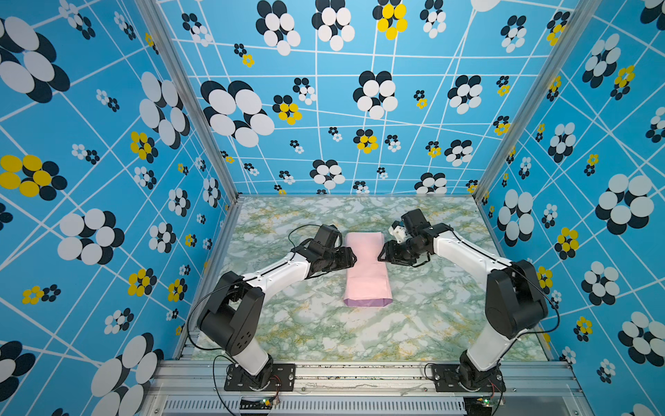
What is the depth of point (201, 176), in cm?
100.4
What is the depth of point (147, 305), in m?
0.72
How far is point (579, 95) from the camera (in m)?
0.74
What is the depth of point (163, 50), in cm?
76.2
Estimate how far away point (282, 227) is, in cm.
111.2
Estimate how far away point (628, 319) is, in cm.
60.7
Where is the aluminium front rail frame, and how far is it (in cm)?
(323, 389), 74.0 cm
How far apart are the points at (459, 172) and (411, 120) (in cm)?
37.0
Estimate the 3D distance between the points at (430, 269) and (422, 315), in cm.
18.6
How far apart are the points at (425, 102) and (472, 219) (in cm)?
55.0
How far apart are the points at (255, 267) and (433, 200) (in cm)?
85.3
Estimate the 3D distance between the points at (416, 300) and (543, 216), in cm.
52.3
